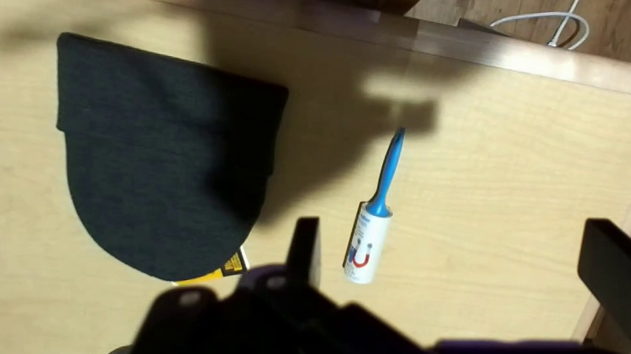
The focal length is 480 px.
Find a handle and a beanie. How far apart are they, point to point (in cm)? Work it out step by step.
Handle: at (387, 173), depth ≈ 47.2 cm
Beanie: at (164, 158), depth ≈ 44.7 cm
Gap in the image plane ≈ 20.9 cm
Depth gap = 47.2 - 44.7 = 2.5 cm
Straight-line distance = √(gap in the image plane² + depth gap²) = √(20.9² + 2.5²) = 21.0 cm
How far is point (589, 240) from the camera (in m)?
0.154
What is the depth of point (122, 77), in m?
0.417
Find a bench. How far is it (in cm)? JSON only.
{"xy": [492, 238], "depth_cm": 51.3}
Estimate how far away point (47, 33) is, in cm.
42.1
